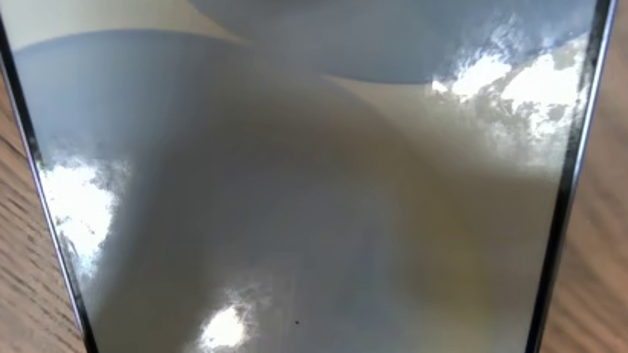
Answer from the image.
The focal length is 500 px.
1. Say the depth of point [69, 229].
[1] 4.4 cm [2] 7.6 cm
[2] 7.6 cm
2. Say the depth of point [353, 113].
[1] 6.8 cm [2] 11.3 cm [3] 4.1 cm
[1] 6.8 cm
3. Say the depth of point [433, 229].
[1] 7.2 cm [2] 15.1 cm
[1] 7.2 cm
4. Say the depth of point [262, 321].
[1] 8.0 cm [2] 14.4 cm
[1] 8.0 cm
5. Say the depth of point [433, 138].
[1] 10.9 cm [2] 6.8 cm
[2] 6.8 cm
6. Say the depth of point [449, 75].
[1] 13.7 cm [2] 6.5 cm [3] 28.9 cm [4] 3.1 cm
[2] 6.5 cm
